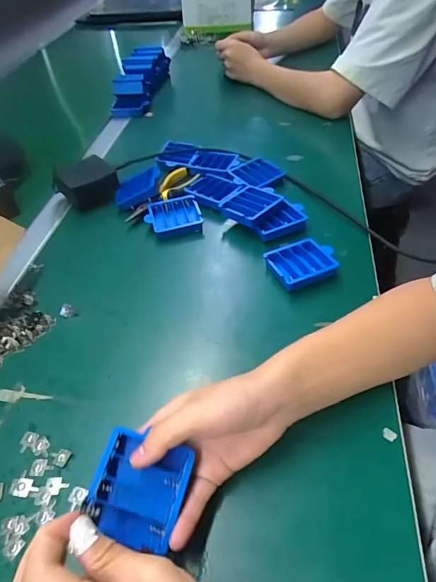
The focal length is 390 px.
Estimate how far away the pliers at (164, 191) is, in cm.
60.8
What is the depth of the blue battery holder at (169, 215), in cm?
57.3
